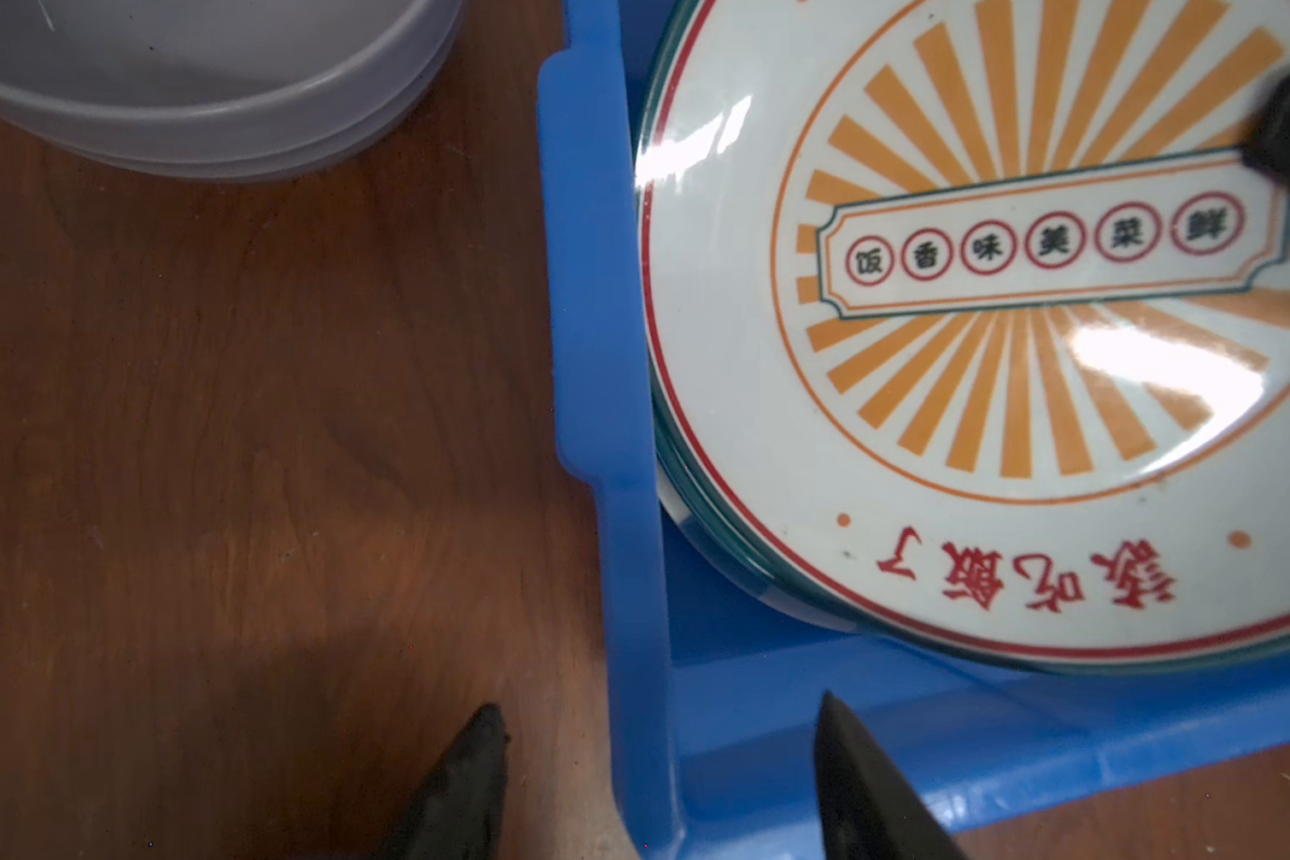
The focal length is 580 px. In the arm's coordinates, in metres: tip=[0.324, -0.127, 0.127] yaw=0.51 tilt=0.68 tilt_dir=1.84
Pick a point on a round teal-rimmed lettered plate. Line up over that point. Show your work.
Round teal-rimmed lettered plate: at (1068, 409)
Going straight down, the gripper lands at: (640, 697)
Gap right in the picture ≈ 0.125 m
Gap up in the picture ≈ 0.060 m
Picture right, in the arm's axes = (cos(yaw), sin(yaw)) = (cos(0.51), sin(0.51)) = (0.873, 0.488)
Picture up, in the arm's axes = (-sin(yaw), cos(yaw)) = (-0.488, 0.873)
Move = gap right × picture right + gap up × picture up = 0.125 × (0.873, 0.488) + 0.060 × (-0.488, 0.873) = (0.080, 0.113) m
New position = tip + move = (0.324, -0.127) + (0.080, 0.113) = (0.404, -0.014) m
Length of the move = √(0.080² + 0.113²) = 0.138 m
Lined up to begin with (within 0.02 m)? 0.138 ≥ 0.02, so no
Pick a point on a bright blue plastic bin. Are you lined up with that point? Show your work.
Bright blue plastic bin: at (1005, 745)
Going straight down, the gripper lands at: (640, 697)
Gap right in the picture ≈ 0.086 m
Gap up in the picture ≈ -0.016 m
Picture right, in the arm's axes = (cos(yaw), sin(yaw)) = (cos(0.51), sin(0.51)) = (0.873, 0.488)
Picture up, in the arm's axes = (-sin(yaw), cos(yaw)) = (-0.488, 0.873)
Move = gap right × picture right + gap up × picture up = 0.086 × (0.873, 0.488) + (-0.016) × (-0.488, 0.873) = (0.083, 0.028) m
New position = tip + move = (0.324, -0.127) + (0.083, 0.028) = (0.407, -0.099) m
Length of the move = √(0.083² + 0.028²) = 0.088 m
Lined up (within 0.02 m)? 0.088 ≥ 0.02, so no
